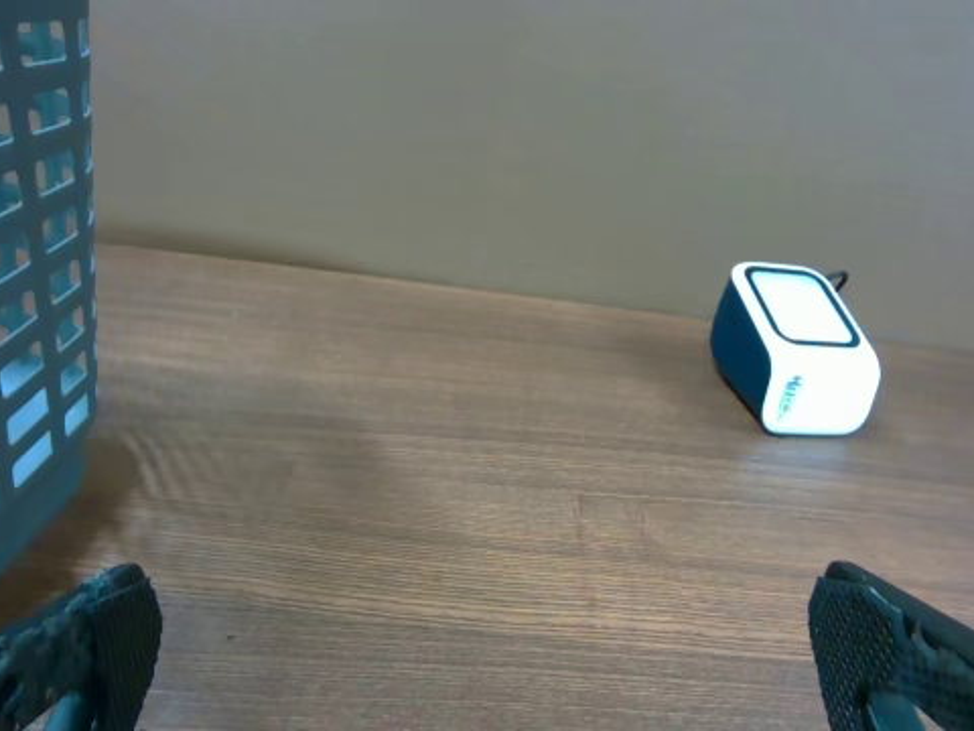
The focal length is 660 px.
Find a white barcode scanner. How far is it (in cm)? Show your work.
Location: (796, 358)
Edge pixels: (710, 345), (874, 353)
Size in pixels = √((874 − 710)² + (353 − 345)²) = 164 px
True size ≈ 11.8 cm
Distance = focal length × true size ÷ size in pixels = 660 × 11.8 ÷ 164 = 47.5 cm
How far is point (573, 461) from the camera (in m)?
0.416
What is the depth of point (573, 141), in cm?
56.3
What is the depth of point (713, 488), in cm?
41.2
